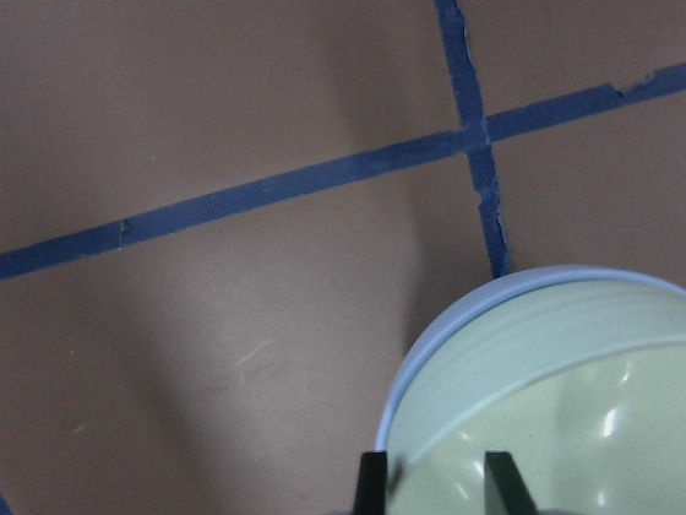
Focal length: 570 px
Does the blue bowl at [441, 328] lie closer than 10 centimeters to the tips of the claw?
yes
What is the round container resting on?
It is resting on a brownish surface marked with dark blue lines.
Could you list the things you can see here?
I can see a pale bowl-like container, a brownish surface, dark blue strips and two dark gripper tips.
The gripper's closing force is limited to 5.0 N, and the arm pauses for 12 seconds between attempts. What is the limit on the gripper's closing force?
The closing force is limited to 5.0 N.
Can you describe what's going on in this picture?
A round, bowl-like container with a pale inside and a light blue-lilac rim sits at the lower right on a brownish surface. Dark blue strips cross the surface in a grid pattern, and some of their edges look worn. The dark tips of what looks like a gripper show at the bottom edge.
